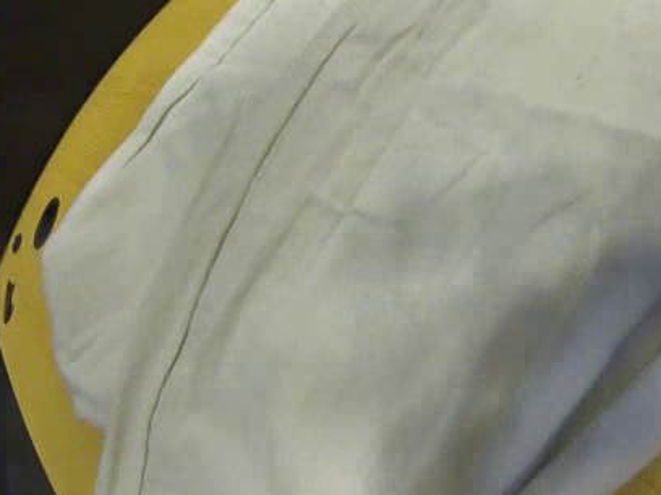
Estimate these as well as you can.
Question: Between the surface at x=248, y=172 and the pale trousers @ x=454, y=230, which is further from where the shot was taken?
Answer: surface at x=248, y=172

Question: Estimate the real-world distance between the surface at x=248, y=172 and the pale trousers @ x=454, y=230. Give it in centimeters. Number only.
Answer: 11.3

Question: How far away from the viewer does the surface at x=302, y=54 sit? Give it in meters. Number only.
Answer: 0.257

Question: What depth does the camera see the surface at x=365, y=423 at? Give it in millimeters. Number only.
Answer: 147

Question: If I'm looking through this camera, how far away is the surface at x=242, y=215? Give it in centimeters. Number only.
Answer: 22.3

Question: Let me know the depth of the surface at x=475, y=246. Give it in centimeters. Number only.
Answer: 14.8

